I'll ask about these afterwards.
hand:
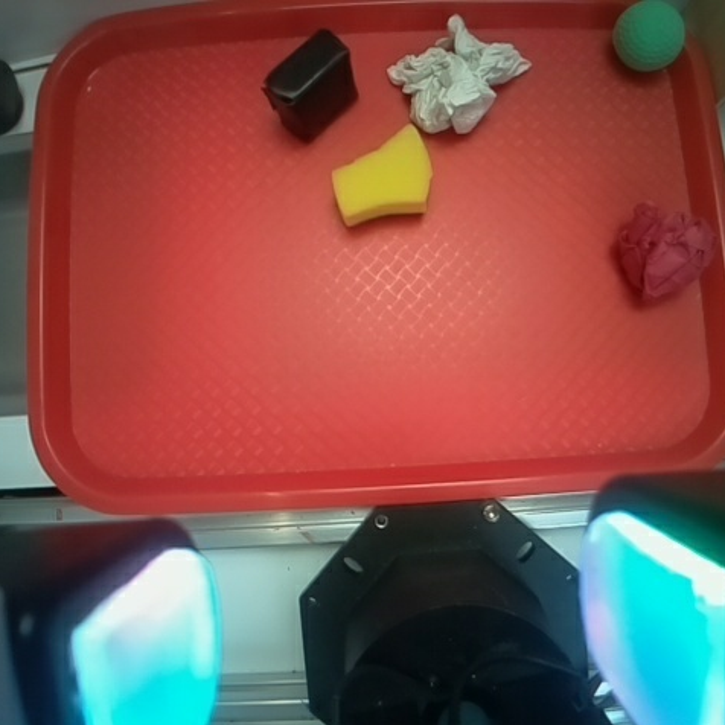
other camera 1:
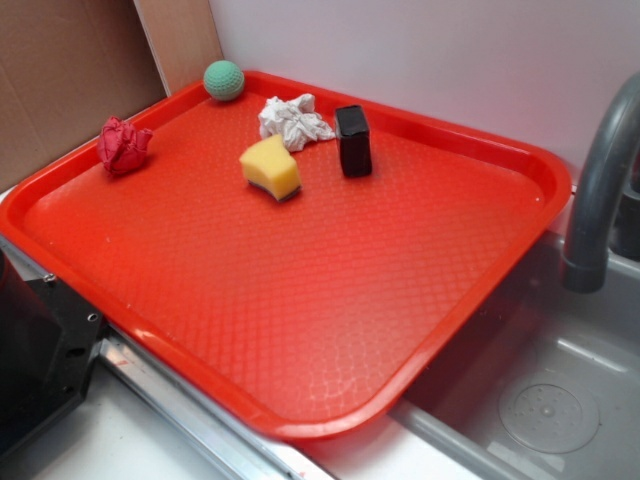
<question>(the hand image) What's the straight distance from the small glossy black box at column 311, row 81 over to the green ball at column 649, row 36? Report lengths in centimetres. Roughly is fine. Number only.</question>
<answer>20</answer>
